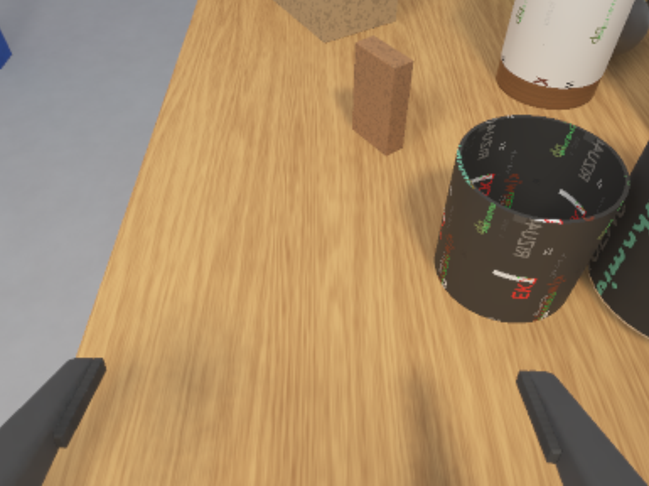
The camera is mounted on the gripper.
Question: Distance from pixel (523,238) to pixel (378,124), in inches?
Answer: Around 4.9 inches.

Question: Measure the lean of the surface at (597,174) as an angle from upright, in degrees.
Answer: Around 0 deg.

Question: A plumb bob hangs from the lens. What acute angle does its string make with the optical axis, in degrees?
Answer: Around 42 deg.

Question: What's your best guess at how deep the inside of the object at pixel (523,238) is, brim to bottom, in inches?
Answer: Around 2.1 inches.

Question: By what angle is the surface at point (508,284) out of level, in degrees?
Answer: Around 90 deg.

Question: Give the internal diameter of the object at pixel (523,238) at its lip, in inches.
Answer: Around 2.3 inches.

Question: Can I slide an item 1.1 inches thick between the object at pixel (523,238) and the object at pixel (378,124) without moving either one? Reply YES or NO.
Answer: YES.

